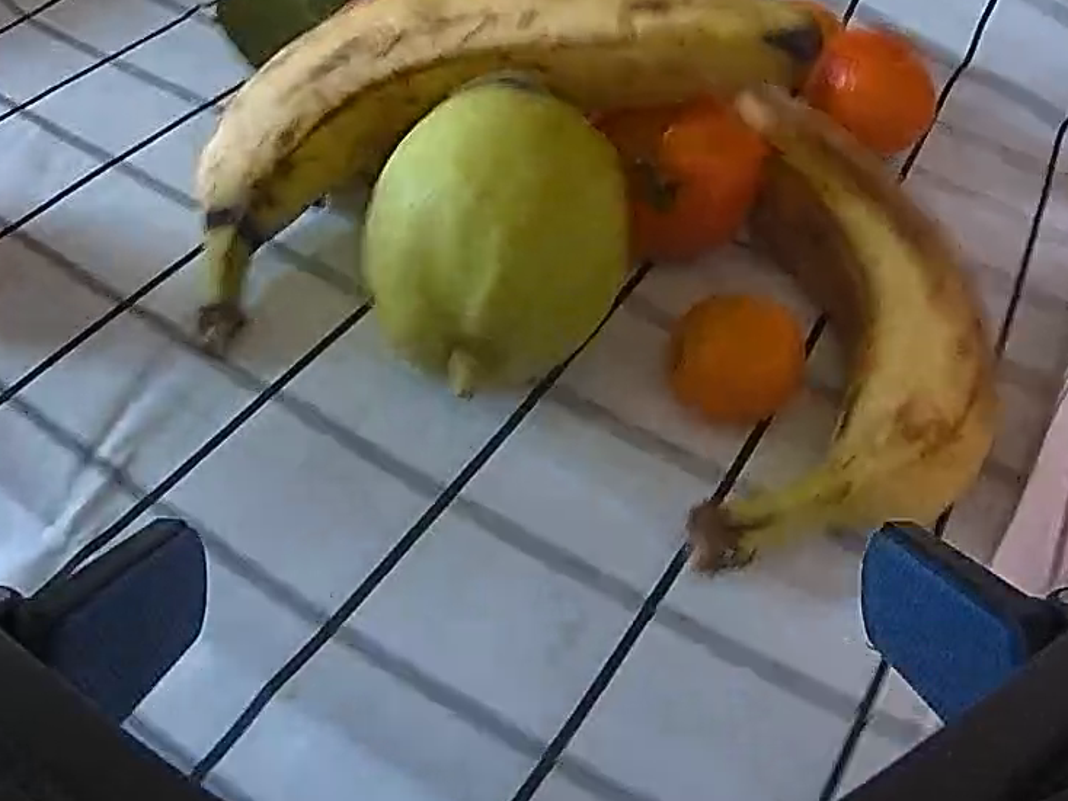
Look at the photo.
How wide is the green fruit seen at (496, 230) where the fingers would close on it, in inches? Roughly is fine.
Looks like 2 in.
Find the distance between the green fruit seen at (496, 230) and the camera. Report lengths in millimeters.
The camera is 210 mm from the green fruit seen at (496, 230).
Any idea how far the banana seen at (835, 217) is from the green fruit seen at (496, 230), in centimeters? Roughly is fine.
That's roughly 10 cm.
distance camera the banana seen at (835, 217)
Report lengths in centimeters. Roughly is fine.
Roughly 26 cm from the viewpoint.
